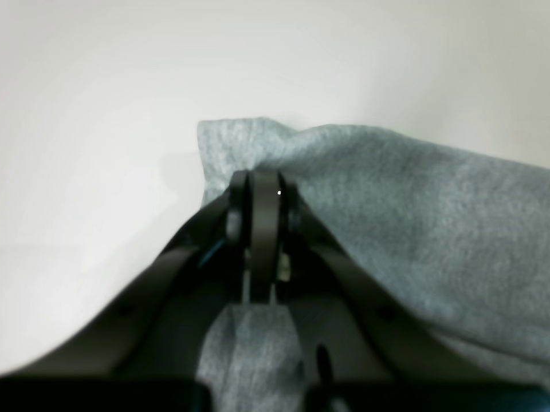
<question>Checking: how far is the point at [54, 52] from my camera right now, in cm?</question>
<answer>I'd estimate 15.8 cm.</answer>
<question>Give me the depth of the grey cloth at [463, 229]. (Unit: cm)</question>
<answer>Depth: 15.6 cm.</answer>
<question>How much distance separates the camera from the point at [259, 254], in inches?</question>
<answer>The point at [259, 254] sits about 3.7 in away.</answer>
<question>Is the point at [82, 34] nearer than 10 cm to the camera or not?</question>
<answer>No</answer>
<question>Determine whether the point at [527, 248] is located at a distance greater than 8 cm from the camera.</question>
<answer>Yes</answer>
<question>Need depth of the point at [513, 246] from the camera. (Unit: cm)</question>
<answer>15.8 cm or so.</answer>
